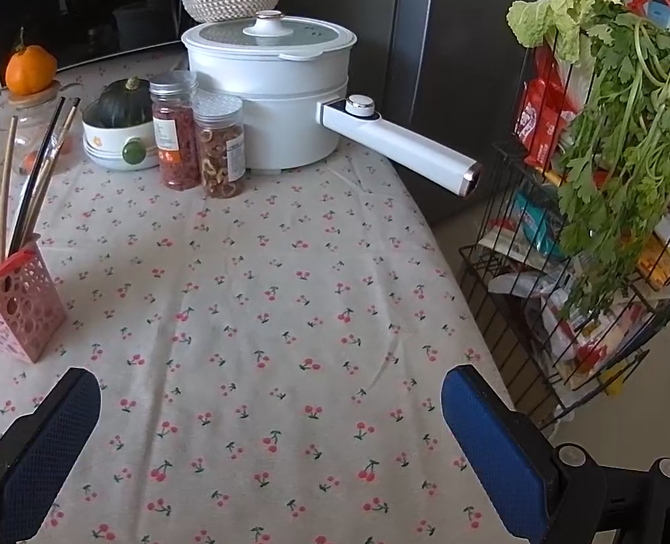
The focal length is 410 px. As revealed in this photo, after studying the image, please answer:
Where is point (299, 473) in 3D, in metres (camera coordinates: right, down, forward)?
(-0.021, 0.146, 0.272)

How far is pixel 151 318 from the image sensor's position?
1.162 feet

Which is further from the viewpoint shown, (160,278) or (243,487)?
(160,278)

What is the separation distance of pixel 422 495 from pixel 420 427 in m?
0.058

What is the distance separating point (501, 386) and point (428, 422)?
0.086m

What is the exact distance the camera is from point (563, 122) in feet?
1.256

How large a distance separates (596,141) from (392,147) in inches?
9.26

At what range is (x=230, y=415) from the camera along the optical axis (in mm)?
299

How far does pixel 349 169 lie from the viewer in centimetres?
57.2

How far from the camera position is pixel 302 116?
48.2 centimetres

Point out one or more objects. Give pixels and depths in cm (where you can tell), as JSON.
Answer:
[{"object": "tabletop", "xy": [270, 351], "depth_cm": 34.8}, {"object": "orange", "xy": [29, 68], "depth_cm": 38.8}, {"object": "white electric pot", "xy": [270, 92], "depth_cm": 44.5}, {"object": "bowl", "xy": [110, 144], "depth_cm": 46.7}, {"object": "wire rack", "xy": [636, 251]}]

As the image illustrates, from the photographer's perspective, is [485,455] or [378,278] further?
[378,278]

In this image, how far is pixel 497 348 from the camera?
1.897 ft

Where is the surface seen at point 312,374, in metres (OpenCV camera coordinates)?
(-0.018, 0.086, 0.337)

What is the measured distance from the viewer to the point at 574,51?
0.303 meters

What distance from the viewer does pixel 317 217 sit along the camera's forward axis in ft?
1.602

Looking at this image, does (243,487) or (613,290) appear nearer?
(243,487)

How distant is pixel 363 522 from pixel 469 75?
2.502 feet
